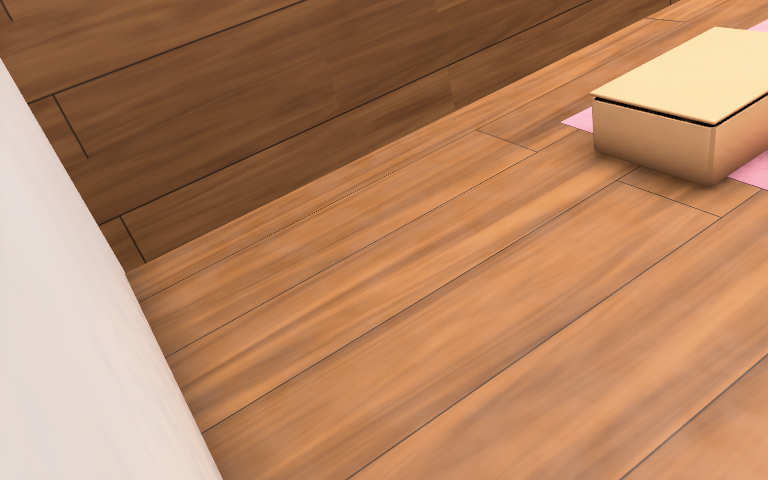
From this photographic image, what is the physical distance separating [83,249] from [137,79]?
3.315 feet

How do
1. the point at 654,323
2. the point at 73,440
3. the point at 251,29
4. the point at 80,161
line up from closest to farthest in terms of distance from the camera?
the point at 73,440, the point at 654,323, the point at 80,161, the point at 251,29

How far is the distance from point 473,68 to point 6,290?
1.667 m

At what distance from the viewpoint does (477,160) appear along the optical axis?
773 millimetres

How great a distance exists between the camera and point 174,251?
761mm

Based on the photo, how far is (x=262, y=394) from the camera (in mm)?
519

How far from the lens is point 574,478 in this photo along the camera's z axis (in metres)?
0.391

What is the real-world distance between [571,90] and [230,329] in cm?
58.8

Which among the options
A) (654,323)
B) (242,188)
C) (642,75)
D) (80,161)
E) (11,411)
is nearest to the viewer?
(11,411)

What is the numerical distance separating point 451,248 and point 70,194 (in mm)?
357

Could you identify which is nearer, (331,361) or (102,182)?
(331,361)

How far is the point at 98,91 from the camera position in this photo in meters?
1.219

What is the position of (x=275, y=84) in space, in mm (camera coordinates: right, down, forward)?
(-249, -356, 1406)

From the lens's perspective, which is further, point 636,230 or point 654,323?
point 636,230

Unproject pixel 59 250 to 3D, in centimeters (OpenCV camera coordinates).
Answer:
(-12.7, 0.4, 24.0)

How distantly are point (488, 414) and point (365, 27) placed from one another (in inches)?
47.69

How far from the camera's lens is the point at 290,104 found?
4.733 feet

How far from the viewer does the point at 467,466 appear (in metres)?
0.416

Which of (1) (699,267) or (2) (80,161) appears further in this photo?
(2) (80,161)

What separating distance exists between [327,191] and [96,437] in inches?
26.71

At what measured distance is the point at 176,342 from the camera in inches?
23.88

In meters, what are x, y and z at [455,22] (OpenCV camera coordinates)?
(0.186, -0.567, 1.600)

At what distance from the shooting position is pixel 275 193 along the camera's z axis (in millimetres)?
1508
